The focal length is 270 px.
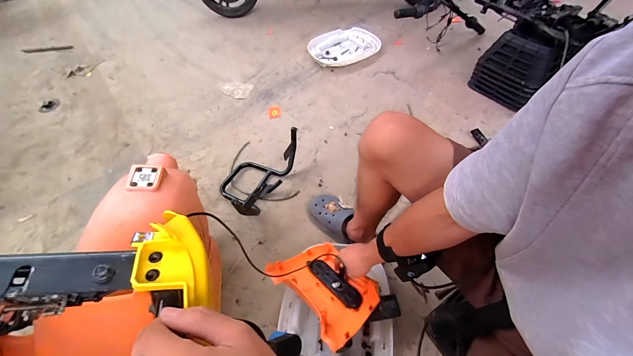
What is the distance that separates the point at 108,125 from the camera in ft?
3.75

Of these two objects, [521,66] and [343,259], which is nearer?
[343,259]

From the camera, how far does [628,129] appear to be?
169 millimetres

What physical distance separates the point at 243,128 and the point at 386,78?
0.69 m

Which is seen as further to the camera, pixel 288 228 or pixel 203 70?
pixel 203 70

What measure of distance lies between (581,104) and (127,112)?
145.0 cm

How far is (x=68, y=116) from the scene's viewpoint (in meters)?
1.19

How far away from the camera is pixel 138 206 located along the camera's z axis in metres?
0.46

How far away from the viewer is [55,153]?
3.504 ft

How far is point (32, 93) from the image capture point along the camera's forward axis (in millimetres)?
1287

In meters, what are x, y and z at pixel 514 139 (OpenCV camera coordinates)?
(0.185, -0.036, 0.252)

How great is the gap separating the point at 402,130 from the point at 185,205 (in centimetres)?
40.8

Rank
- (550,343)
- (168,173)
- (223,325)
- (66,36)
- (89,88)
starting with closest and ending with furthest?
(223,325) < (550,343) < (168,173) < (89,88) < (66,36)

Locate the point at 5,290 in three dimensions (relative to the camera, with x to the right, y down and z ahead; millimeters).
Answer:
(-235, 85, 204)

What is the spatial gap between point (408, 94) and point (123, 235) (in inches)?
44.38

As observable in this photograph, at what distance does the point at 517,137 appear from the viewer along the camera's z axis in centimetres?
24.9

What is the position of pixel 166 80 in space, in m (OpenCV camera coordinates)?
(-0.727, -0.469, 1.301)

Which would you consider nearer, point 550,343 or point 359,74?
point 550,343

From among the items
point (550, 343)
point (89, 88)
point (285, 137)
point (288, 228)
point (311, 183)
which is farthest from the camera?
point (89, 88)

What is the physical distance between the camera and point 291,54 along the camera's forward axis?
142.0 cm

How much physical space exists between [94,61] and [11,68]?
1.600 ft

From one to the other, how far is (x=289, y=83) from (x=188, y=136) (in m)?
0.51

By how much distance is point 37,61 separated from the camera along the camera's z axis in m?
1.46
